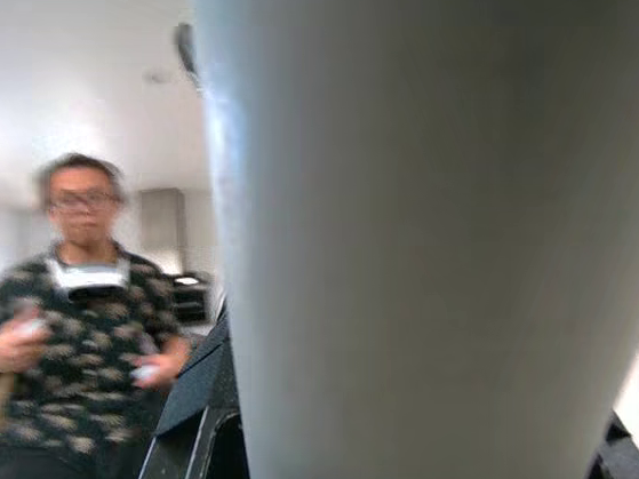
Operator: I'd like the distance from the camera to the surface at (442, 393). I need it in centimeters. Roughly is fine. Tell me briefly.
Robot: Somewhere near 5 centimeters.
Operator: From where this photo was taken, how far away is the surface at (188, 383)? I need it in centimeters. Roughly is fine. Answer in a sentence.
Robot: It's roughly 7 centimeters from the lens.
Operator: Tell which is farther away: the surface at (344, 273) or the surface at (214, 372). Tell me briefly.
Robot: Looks like the surface at (214, 372).
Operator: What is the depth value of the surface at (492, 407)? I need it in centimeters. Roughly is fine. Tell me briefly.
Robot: Looks like 5 centimeters.
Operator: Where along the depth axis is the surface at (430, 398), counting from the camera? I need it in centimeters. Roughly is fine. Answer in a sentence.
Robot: I'd estimate 5 centimeters.
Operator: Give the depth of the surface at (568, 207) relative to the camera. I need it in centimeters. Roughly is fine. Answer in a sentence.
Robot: The depth is 4 centimeters.
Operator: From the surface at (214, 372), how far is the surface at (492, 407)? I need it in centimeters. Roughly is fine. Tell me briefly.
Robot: Somewhere around 4 centimeters.
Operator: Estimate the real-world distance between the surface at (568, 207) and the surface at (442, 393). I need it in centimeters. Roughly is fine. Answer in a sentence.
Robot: I'd say 2 centimeters.
